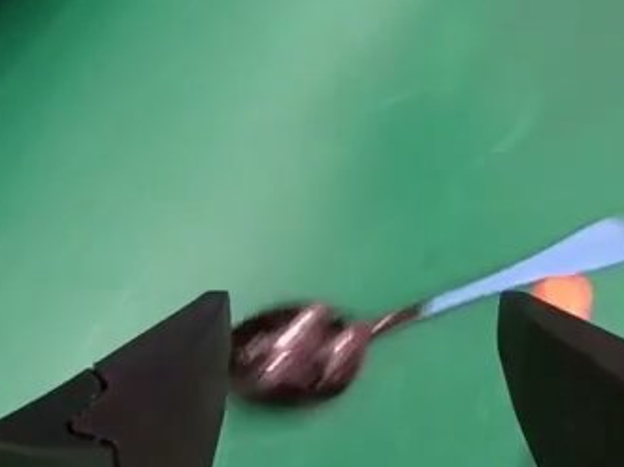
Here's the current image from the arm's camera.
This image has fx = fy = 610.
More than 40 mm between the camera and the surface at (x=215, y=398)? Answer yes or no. Yes.
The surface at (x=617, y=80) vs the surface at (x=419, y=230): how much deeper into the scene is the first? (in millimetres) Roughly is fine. Roughly 46 mm.
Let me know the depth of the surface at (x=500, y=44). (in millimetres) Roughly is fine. Roughly 313 mm.
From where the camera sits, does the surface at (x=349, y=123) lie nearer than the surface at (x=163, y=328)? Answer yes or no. No.
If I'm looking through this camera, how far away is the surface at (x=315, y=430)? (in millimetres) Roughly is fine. Roughly 232 mm.
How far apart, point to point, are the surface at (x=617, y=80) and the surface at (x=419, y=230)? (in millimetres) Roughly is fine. Roughly 144 mm.
